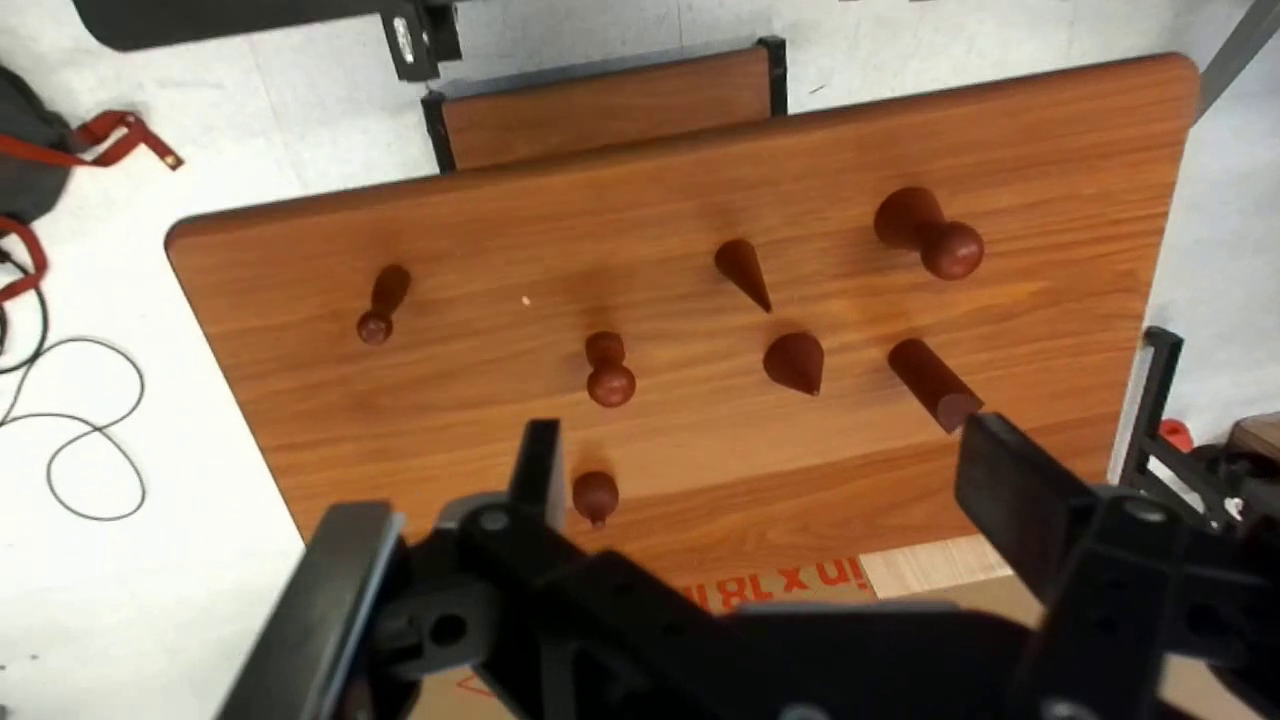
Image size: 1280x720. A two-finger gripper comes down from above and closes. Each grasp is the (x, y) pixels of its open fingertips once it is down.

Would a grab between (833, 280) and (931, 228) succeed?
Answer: No

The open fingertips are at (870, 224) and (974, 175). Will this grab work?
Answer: No

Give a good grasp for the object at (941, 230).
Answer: [[904, 279], [960, 200]]

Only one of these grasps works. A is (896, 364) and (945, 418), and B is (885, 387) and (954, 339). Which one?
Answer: A

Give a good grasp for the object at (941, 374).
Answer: [[895, 402], [965, 355]]

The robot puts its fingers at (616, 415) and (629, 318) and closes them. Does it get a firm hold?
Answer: Yes

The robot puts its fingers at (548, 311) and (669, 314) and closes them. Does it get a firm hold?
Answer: No

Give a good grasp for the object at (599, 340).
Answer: [[568, 376], [646, 358]]

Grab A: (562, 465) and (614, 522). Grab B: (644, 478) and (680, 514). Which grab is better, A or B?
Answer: A

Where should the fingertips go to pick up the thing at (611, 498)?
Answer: [[554, 492], [635, 497]]

